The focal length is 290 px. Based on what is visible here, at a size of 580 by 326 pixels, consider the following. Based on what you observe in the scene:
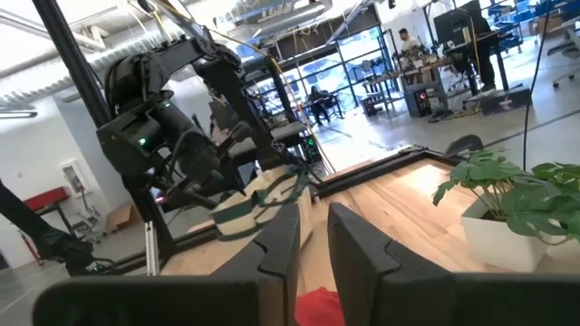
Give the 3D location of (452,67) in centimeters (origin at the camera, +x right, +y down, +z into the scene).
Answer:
(247.5, -145.9, 437.1)

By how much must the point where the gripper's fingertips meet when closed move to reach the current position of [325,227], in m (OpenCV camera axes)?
(0.067, 0.110, 0.490)

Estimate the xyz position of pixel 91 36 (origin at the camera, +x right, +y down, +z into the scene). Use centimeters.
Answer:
(-235.9, -154.6, 351.1)

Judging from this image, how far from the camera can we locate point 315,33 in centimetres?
511.5

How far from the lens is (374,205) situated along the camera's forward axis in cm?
61.9

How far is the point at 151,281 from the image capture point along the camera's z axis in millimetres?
34

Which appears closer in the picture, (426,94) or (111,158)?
(111,158)

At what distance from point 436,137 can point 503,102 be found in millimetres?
973

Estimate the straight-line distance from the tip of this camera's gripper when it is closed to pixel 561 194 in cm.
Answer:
28.2

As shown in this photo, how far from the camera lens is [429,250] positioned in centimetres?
41.6

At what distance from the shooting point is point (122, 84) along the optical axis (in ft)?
1.341

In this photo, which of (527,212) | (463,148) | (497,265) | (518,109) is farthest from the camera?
(518,109)

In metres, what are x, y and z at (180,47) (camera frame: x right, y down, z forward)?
(-0.181, -0.199, 0.497)

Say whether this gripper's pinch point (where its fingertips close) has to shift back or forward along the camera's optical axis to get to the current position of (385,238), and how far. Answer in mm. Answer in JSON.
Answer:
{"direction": "back", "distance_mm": 33}

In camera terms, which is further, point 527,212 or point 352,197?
point 352,197

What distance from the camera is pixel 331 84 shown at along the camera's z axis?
5217 millimetres

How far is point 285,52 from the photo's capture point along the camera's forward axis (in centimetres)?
517.0

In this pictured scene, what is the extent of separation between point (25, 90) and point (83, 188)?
4.963ft

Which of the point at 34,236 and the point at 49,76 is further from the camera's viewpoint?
the point at 49,76

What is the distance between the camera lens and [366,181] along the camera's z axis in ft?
2.498

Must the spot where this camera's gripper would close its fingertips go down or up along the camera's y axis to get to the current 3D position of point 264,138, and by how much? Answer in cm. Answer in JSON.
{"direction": "up", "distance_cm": 8.2}

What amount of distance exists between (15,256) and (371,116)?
19.489 ft

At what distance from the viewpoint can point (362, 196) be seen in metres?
0.689

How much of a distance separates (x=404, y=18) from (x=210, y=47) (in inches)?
204.98

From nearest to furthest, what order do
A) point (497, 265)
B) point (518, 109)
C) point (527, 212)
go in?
point (527, 212) < point (497, 265) < point (518, 109)

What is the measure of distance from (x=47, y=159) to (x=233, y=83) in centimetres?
491.1

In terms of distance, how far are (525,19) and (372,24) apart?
2124 mm
